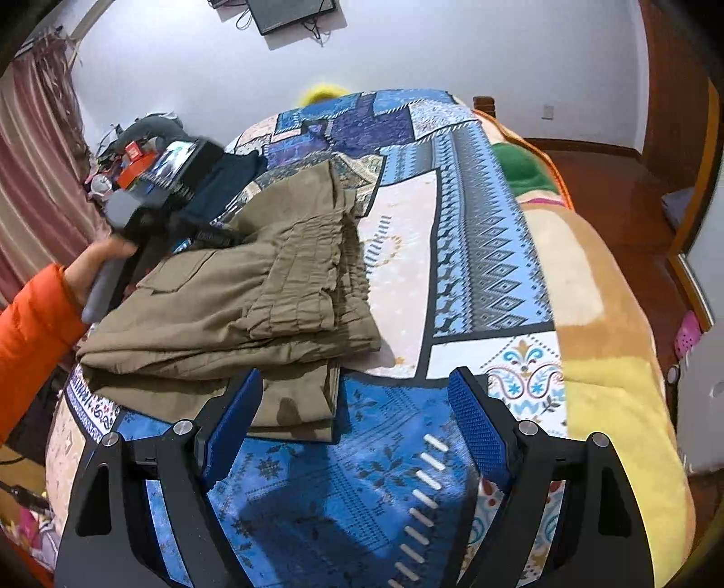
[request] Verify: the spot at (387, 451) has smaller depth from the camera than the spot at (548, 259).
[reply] yes
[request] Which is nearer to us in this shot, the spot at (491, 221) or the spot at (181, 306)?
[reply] spot at (181, 306)
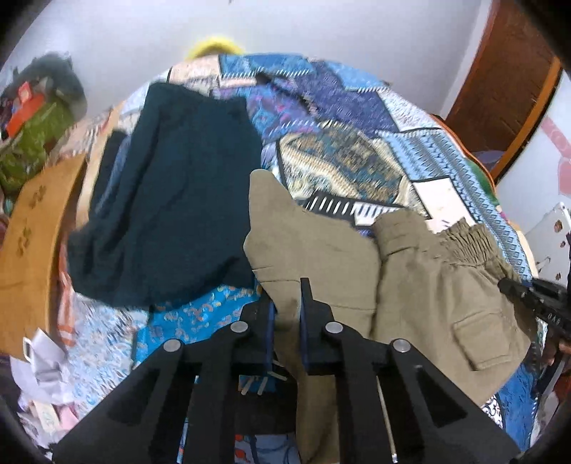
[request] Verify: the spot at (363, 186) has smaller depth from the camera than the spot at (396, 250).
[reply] no
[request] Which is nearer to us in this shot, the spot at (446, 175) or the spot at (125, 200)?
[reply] spot at (125, 200)
